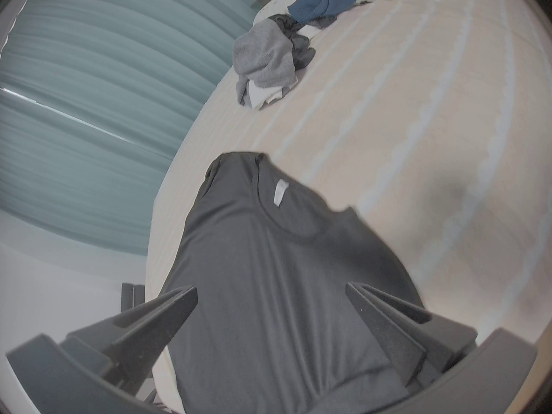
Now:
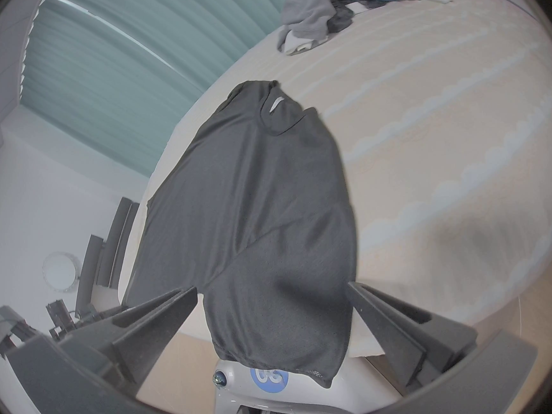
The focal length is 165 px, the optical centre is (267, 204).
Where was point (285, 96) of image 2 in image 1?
[287, 179]
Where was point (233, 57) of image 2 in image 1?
[189, 116]
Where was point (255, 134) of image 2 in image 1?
[270, 239]
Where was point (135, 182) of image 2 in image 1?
[129, 264]
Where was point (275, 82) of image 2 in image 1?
[262, 155]
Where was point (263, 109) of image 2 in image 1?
[262, 196]
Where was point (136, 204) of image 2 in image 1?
[140, 286]
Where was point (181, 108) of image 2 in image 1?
[154, 180]
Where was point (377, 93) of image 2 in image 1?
[416, 165]
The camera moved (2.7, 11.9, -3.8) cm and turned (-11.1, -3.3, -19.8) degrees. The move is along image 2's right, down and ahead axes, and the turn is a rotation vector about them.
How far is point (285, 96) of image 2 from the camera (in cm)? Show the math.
In image 1: (287, 179)
Lens distortion: too large to triangulate
Estimated depth ≈ 24.6 cm
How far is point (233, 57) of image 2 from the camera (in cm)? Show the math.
In image 1: (189, 116)
Lens distortion: too large to triangulate
Estimated depth ≈ 110.7 cm
